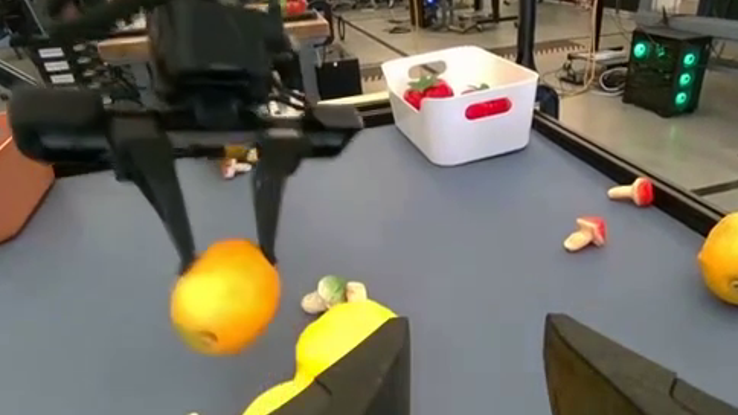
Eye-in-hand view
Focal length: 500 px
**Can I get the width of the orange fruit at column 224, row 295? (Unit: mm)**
I'd estimate 60 mm.

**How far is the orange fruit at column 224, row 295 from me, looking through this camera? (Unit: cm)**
Approximately 26.0 cm.

